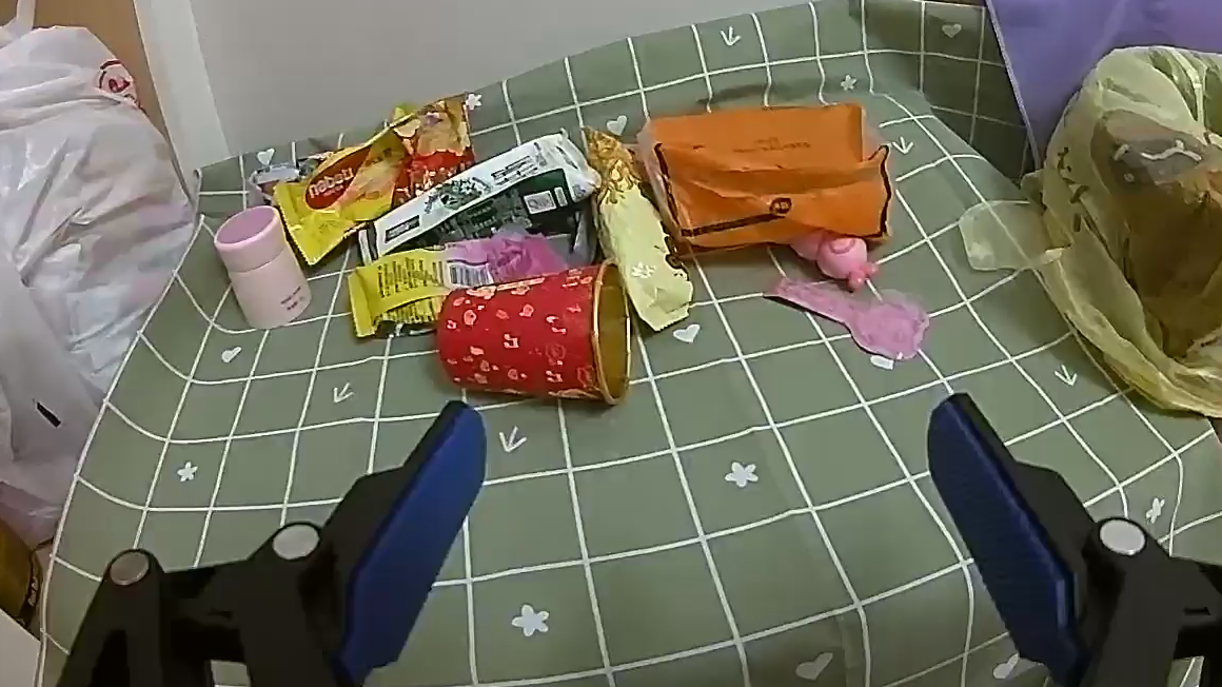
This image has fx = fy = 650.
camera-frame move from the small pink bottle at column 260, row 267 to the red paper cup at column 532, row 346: 202 millimeters right, 33 millimeters down and 59 millimeters back
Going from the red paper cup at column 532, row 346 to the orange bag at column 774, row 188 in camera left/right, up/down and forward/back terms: 119 millimeters right, 79 millimeters up and 86 millimeters forward.
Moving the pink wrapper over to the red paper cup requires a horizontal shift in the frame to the left.
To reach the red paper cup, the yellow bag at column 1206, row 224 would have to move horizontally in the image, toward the left.
